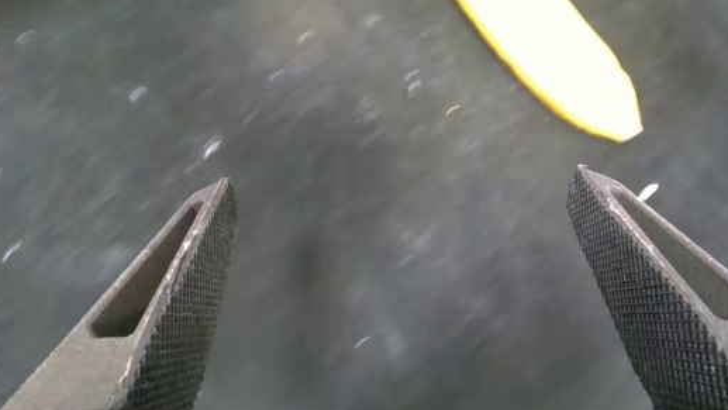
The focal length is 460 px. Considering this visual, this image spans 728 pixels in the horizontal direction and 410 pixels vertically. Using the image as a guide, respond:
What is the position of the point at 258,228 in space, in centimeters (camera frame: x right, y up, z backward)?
(-4.3, -1.0, -18.8)

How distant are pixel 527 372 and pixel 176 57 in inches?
8.23

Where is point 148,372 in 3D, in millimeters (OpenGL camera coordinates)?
(-34, -27, -72)

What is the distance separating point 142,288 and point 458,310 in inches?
5.94

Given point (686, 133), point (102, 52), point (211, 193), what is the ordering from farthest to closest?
point (686, 133)
point (102, 52)
point (211, 193)

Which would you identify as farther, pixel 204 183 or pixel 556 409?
pixel 556 409

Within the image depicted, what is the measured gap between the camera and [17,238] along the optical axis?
0.162m

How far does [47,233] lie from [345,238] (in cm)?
11.2

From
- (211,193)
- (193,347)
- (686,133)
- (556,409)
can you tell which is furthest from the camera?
(686,133)

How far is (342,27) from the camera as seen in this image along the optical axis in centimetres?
21.8

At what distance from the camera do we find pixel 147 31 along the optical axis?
19.0 cm

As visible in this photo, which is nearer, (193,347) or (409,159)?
(193,347)

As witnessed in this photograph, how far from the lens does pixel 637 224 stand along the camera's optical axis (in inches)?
3.84

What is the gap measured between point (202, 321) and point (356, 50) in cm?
16.0

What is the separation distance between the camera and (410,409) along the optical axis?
190mm

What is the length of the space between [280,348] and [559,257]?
143mm

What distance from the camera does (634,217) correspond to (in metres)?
0.099

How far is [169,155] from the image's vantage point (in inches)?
7.22

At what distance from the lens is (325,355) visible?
0.606 feet

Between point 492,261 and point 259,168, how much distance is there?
0.115m

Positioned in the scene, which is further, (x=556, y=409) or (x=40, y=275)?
(x=556, y=409)

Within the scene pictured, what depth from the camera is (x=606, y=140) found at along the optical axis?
0.252 m

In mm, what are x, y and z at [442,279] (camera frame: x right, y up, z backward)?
(36, -34, -206)
